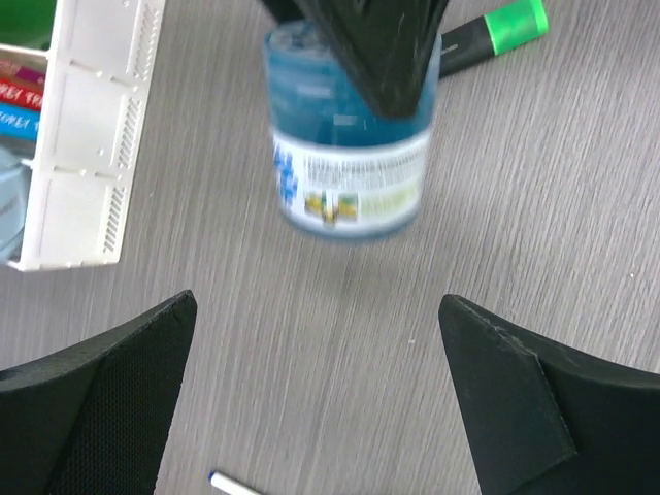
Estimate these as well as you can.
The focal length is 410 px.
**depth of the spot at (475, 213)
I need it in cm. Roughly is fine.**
The camera is 28 centimeters from the spot at (475, 213).

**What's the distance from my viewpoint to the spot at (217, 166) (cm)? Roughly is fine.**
The camera is 35 centimeters from the spot at (217, 166).

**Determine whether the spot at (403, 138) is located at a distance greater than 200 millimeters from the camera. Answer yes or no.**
No.

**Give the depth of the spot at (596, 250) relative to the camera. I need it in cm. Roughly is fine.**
Maybe 25 centimeters.

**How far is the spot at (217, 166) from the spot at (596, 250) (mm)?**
Straight line: 289 millimeters.

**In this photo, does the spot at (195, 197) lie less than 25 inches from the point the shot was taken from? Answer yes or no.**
Yes.

